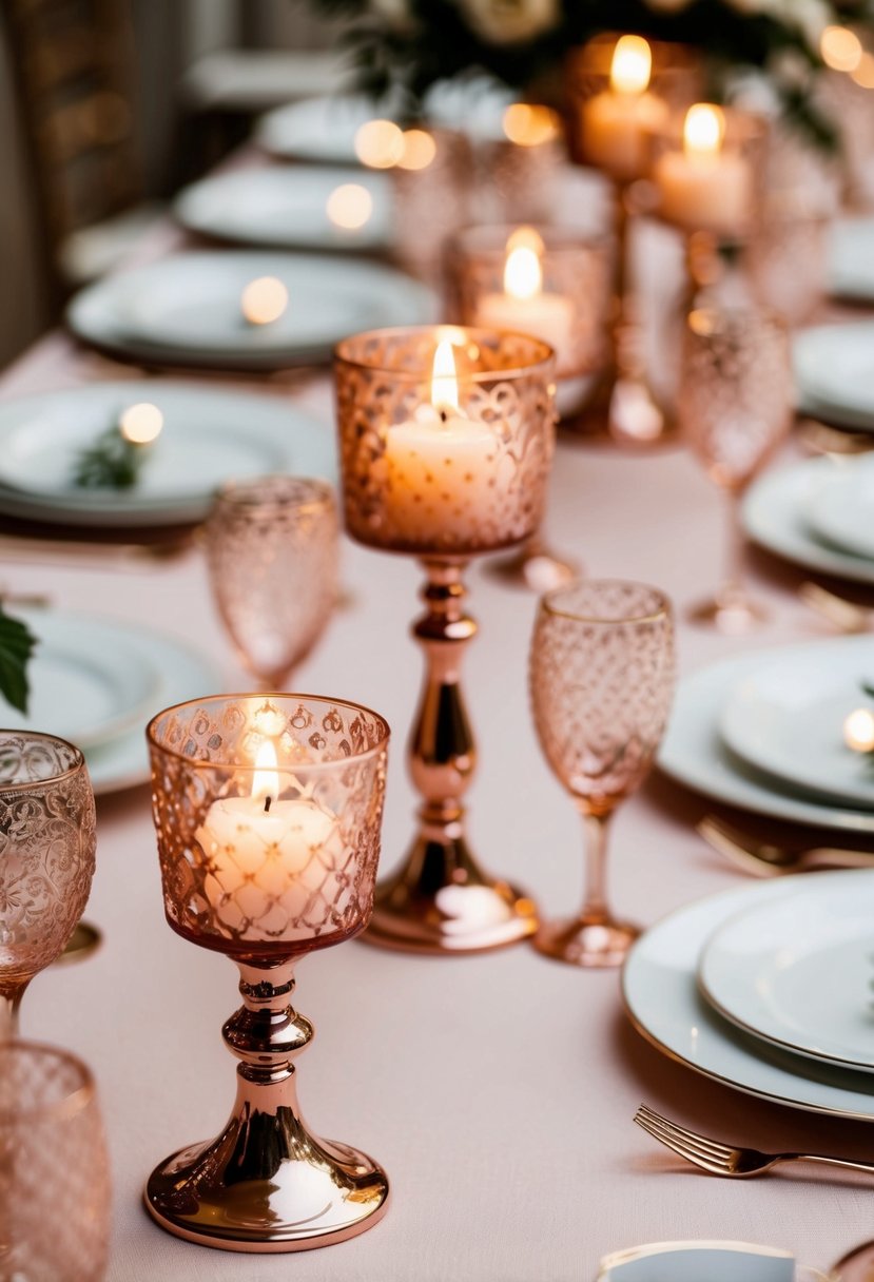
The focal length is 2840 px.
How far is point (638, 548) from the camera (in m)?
1.57
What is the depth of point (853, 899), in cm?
110.7
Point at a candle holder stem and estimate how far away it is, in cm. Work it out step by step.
Position in the image: (442, 781)
Opposite edges: (439, 562), (446, 950)
Span in pixels = sqrt((446 - 439)^2 + (950 - 562)^2) = 388 px
Physical span: about 15.9 cm
Distance = focal length * physical span / span in pixels = 2840 * 15.9 / 388 = 116.4 cm
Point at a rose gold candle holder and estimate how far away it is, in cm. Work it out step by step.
Position in the image: (442, 517)
Opposite edges: (442, 327), (447, 953)
Span in pixels = sqrt((447 - 442)^2 + (953 - 327)^2) = 626 px
Physical span: about 25.1 cm
Distance = focal length * physical span / span in pixels = 2840 * 25.1 / 626 = 113.9 cm
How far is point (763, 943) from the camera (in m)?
1.07
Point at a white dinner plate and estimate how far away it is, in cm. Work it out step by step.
Position in the image: (215, 316)
Opposite edges: (66, 316), (433, 298)
Span in pixels = sqrt((433 - 66)^2 + (316 - 298)^2) = 367 px
Physical span: about 25.6 cm
Distance = focal length * physical span / span in pixels = 2840 * 25.6 / 367 = 198.1 cm
